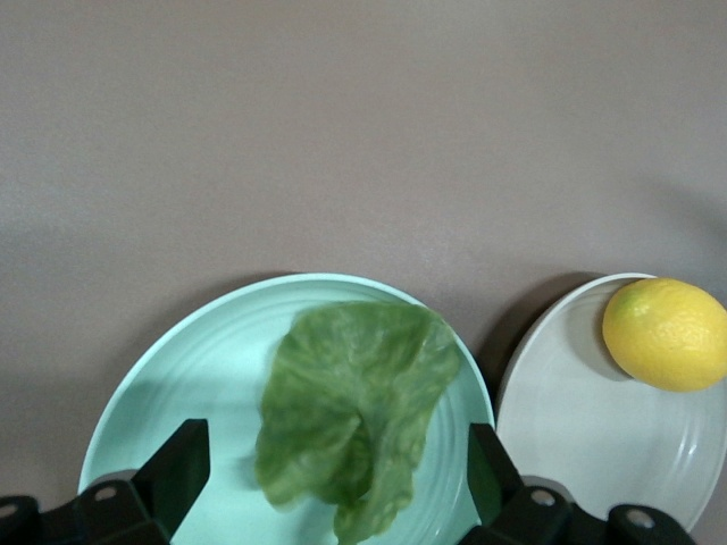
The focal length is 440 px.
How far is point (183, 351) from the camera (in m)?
0.186
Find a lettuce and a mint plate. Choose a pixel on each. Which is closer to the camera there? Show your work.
Lettuce: at (354, 412), depth ~ 21.2 cm
Mint plate: at (172, 376), depth ~ 18.7 cm
Depths: 18.7 < 21.2
Closer: mint plate
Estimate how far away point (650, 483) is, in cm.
29.6
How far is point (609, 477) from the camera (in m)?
0.286
